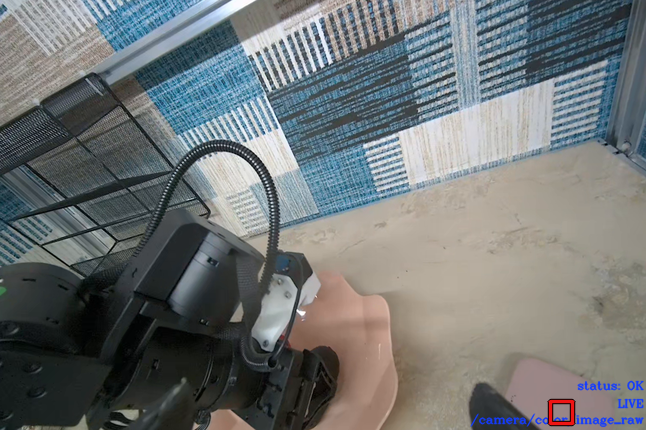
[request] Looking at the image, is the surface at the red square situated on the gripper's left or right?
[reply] right
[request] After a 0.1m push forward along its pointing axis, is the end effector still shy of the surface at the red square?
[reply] nope
